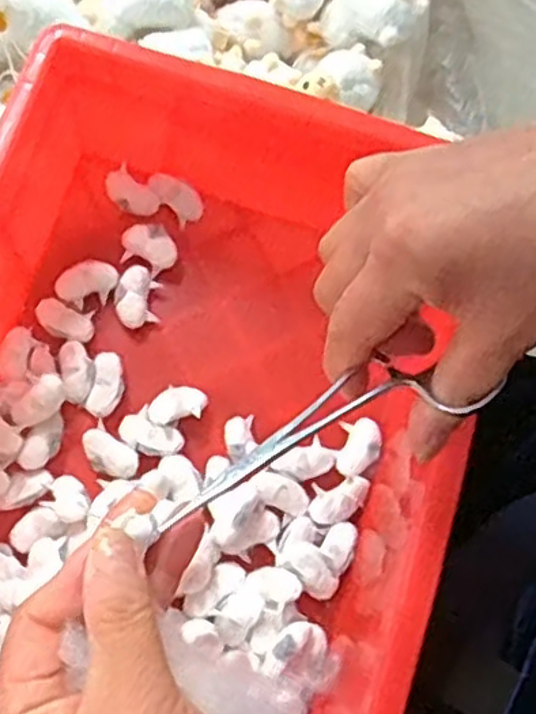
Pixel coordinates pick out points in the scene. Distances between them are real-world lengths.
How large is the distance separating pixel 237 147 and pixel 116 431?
16.2 cm

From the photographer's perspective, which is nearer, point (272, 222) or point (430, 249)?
point (430, 249)

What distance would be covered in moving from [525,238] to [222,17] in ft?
2.392

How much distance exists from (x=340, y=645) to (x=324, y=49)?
2.301 ft

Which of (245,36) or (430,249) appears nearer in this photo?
(430,249)

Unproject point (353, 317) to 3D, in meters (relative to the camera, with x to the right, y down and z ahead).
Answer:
(0.030, -0.014, 0.306)

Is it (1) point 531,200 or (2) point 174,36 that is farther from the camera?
(2) point 174,36

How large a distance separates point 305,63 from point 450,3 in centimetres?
17.4

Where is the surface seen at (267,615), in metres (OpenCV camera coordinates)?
(-0.001, 0.127, 0.401)

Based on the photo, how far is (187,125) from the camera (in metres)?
0.432

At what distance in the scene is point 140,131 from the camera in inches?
17.68

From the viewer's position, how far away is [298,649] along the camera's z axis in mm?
398

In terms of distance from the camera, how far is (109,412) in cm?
42.8

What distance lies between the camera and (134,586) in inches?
10.44

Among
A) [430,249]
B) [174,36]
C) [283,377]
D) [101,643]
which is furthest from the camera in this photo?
[174,36]

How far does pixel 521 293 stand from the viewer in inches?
11.23

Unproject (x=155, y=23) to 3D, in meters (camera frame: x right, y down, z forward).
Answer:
(-0.120, -0.348, 0.863)

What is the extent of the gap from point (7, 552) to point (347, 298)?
0.729ft

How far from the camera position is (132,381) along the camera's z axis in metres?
0.440

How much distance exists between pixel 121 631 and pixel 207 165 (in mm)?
284

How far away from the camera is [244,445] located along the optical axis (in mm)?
429

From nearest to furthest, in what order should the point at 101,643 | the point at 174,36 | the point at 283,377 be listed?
the point at 101,643, the point at 283,377, the point at 174,36

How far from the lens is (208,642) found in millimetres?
388
